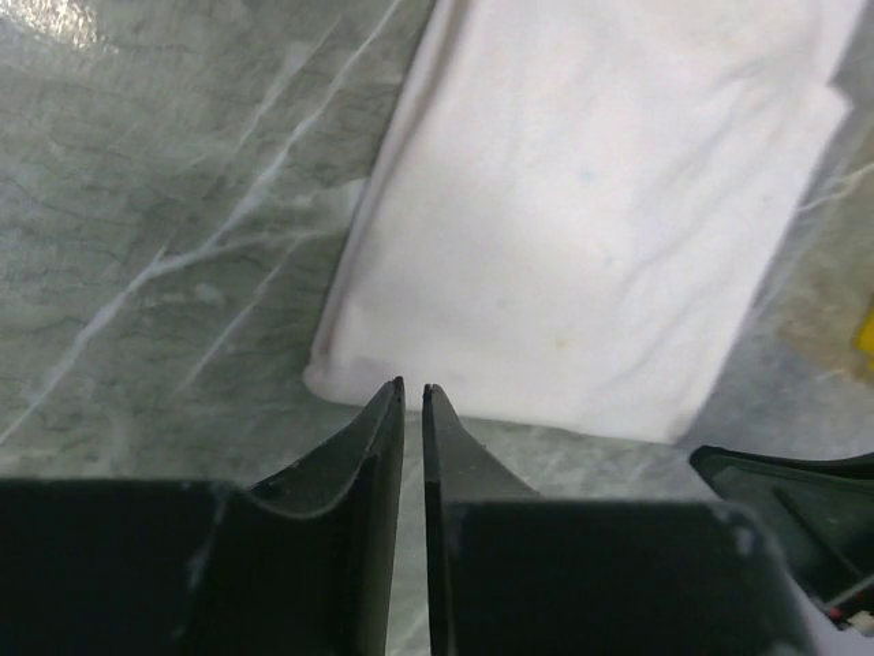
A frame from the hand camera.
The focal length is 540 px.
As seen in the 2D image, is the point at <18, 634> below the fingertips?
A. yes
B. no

A. yes

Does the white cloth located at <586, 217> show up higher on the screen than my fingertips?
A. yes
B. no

A. yes

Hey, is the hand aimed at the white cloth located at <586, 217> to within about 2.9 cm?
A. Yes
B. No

B. No

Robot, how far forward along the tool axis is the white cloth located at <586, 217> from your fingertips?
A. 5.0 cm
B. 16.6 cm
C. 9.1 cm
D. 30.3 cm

C. 9.1 cm

